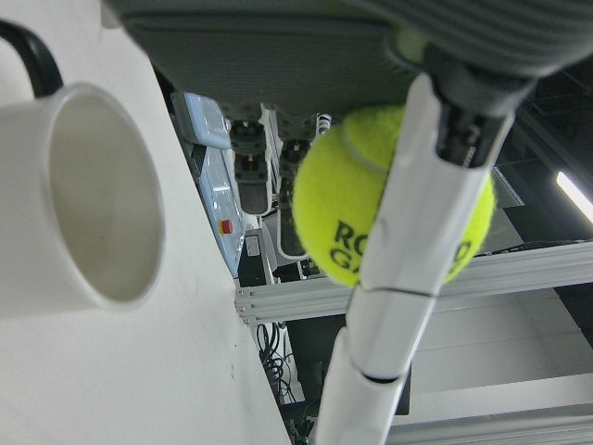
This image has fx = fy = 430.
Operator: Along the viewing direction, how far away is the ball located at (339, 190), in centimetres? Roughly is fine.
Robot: About 10 cm.
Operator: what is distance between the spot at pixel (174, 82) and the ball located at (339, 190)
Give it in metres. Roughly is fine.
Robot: About 0.04 m.
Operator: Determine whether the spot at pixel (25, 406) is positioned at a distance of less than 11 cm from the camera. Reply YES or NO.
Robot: NO.
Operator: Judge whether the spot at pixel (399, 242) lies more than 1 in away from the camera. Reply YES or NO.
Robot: YES.
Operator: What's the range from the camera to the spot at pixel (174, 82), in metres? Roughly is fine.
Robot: About 0.09 m.
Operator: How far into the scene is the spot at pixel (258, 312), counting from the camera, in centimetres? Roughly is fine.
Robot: About 70 cm.
